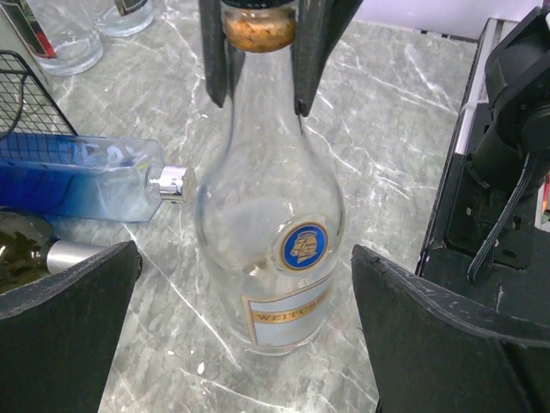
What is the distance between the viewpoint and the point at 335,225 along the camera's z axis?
19.2 cm

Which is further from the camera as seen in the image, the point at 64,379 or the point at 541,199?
the point at 541,199

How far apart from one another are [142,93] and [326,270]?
0.392 m

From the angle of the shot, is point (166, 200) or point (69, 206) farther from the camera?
point (69, 206)

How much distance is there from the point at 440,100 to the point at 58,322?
1.541 ft

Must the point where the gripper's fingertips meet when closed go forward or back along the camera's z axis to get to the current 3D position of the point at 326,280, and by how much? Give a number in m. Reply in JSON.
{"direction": "forward", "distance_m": 0.067}

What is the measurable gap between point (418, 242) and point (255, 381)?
191 millimetres

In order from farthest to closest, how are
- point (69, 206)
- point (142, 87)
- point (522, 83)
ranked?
1. point (142, 87)
2. point (69, 206)
3. point (522, 83)

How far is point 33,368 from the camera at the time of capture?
78 millimetres

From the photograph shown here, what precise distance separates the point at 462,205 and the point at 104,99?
17.55 inches

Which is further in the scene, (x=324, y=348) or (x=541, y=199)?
(x=541, y=199)

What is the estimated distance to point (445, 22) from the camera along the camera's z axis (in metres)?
0.557

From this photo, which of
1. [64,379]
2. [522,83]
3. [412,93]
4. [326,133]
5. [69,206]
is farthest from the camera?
[412,93]

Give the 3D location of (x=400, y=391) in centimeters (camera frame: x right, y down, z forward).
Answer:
(3.4, 5.0, 10.1)

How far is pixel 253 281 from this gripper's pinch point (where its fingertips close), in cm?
5.0

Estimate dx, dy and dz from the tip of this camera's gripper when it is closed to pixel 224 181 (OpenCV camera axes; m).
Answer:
(-0.011, -0.031, 0.028)

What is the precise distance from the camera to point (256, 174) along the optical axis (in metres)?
0.170

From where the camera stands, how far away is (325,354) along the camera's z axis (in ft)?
0.975

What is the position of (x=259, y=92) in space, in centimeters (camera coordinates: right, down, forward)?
(-0.6, -4.5, 14.6)

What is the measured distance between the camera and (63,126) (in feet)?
1.486

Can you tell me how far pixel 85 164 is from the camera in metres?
0.307

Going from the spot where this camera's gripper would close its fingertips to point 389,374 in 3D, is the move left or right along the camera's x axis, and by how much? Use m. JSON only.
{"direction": "right", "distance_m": 0.046}

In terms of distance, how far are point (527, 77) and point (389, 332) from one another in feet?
0.801

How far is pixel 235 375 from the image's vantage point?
0.952 feet

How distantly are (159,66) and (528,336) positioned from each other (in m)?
0.542

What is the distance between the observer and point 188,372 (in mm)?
292

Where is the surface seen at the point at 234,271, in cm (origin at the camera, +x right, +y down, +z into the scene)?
(-2.1, 3.4, 19.2)
